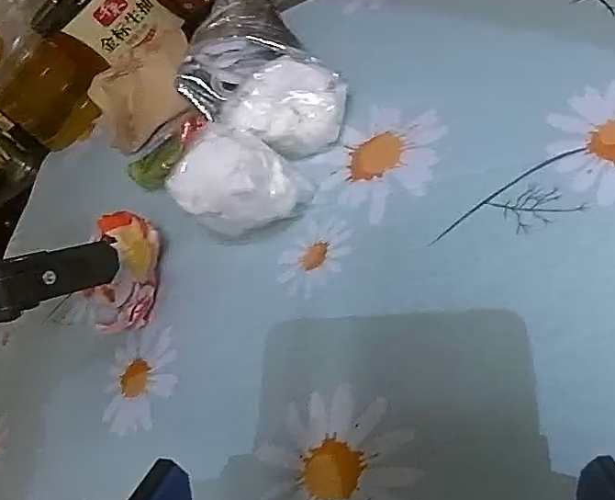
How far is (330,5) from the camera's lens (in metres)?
0.34

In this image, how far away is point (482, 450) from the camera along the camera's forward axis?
0.16m

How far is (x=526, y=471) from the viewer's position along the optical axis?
5.74 inches

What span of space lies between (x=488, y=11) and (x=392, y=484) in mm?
224

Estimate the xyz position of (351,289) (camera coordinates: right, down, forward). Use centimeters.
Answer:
(1.7, 1.5, 21.8)

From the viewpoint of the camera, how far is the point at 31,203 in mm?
497

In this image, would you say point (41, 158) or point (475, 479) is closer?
point (475, 479)

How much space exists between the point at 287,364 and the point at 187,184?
8.4 centimetres

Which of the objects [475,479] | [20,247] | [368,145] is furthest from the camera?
[20,247]

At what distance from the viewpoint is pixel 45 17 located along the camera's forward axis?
39.0 centimetres

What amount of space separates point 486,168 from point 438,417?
0.319ft

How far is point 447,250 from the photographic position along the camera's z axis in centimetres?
20.1

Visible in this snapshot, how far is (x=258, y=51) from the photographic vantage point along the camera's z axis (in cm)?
27.6

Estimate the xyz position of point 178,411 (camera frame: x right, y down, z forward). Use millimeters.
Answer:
(-60, 71, 244)

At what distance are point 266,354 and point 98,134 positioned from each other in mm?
329

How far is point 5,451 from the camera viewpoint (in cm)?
33.0

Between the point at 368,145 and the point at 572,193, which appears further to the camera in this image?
the point at 368,145

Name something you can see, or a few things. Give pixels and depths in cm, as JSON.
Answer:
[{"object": "red wrapper", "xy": [134, 287], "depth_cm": 27.7}]
